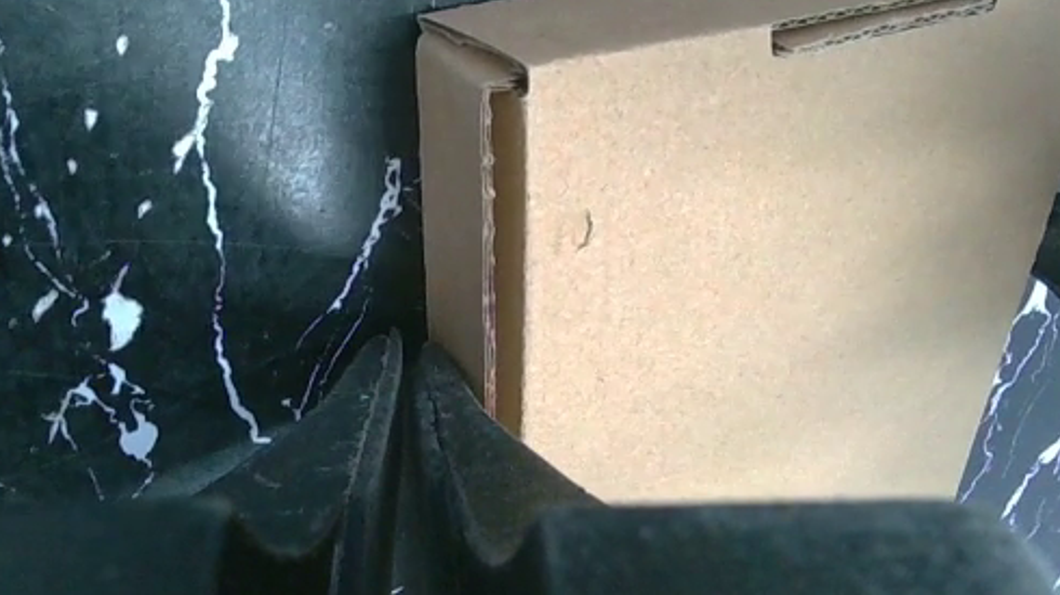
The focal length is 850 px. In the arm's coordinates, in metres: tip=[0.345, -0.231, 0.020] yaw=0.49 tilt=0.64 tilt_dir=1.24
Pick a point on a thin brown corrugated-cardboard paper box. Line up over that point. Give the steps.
Thin brown corrugated-cardboard paper box: at (736, 200)
Where the gripper would land: (398, 351)
Offset right in the picture ≈ 0.042 m
Offset up in the picture ≈ 0.033 m
Picture right, in the arm's axes = (cos(yaw), sin(yaw)) = (cos(0.49), sin(0.49)) = (0.882, 0.471)
Picture up, in the arm's axes = (-sin(yaw), cos(yaw)) = (-0.471, 0.882)
Move = offset right × picture right + offset up × picture up = 0.042 × (0.882, 0.471) + 0.033 × (-0.471, 0.882) = (0.022, 0.049) m
Target = tip + move = (0.345, -0.231) + (0.022, 0.049) = (0.367, -0.182) m
Length of the move = √(0.022² + 0.049²) = 0.054 m
Lined up before the move (within 0.02 m)? 0.054 ≥ 0.02, so no
